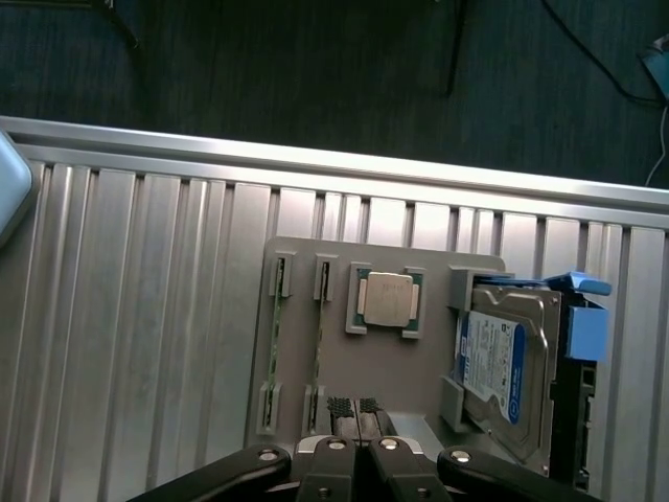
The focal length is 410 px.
- After a horizontal flip of the picture, would the square silver processor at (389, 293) sit further to the right or left than the hard drive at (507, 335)?
- Right.
- After turning this image 90 degrees to the left, is the hard drive in the bottom or top half?
- Top.
